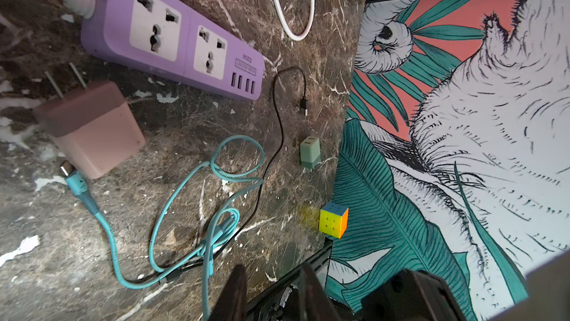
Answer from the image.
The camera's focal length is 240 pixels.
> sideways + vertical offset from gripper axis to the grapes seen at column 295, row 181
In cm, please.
Grapes not found.
> Point to the small green adapter.
column 309, row 152
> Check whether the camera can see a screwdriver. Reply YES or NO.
NO.
> What is the two-direction offset between the gripper axis and the purple power strip seen at column 173, row 34 (cm)?
Left 7.0 centimeters, then up 7.5 centimeters.
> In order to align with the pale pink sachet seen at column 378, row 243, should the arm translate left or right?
Not in frame.
